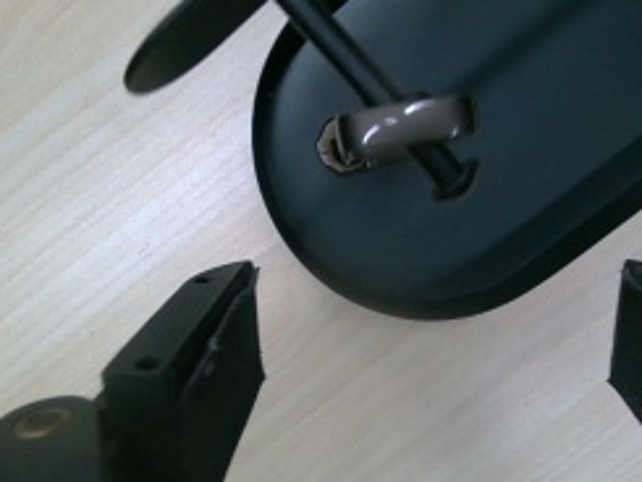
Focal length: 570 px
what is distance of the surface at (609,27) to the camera 9.7 inches
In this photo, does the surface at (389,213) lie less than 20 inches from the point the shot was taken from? yes
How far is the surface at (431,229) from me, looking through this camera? 10.4 inches
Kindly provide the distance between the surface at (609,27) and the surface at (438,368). 7.0 inches
